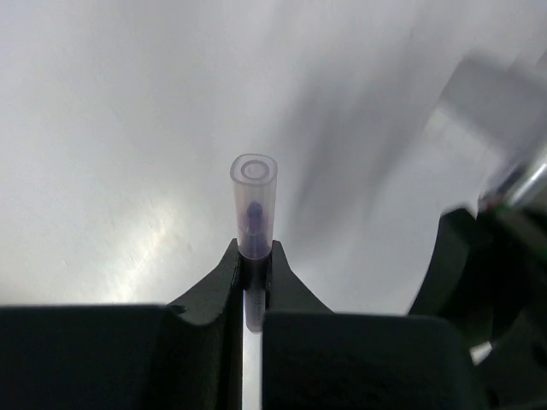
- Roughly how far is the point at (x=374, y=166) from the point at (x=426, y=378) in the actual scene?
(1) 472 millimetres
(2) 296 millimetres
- 2
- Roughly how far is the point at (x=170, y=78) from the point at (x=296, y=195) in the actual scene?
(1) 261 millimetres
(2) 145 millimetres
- 2
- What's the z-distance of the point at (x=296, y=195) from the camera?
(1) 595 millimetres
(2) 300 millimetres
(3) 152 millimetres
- 2
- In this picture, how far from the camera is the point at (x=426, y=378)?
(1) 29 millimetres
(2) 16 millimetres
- 1
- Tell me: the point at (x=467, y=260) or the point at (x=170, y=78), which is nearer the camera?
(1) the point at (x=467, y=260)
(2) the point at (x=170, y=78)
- 1
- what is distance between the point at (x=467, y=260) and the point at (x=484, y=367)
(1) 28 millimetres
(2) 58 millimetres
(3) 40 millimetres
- 3
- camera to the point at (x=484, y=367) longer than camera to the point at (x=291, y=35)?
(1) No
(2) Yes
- 1
